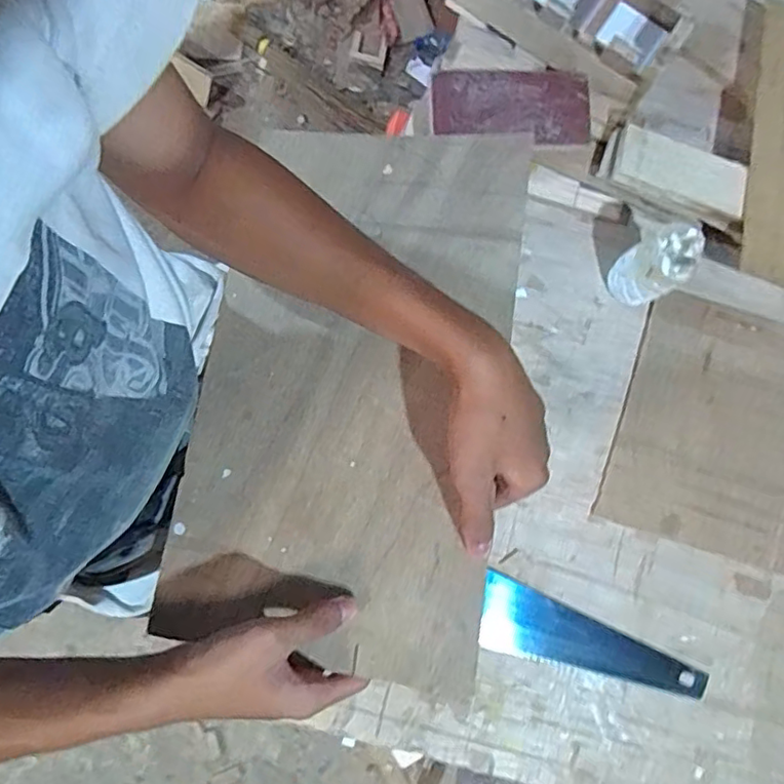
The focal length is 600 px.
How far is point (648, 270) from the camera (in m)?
0.667
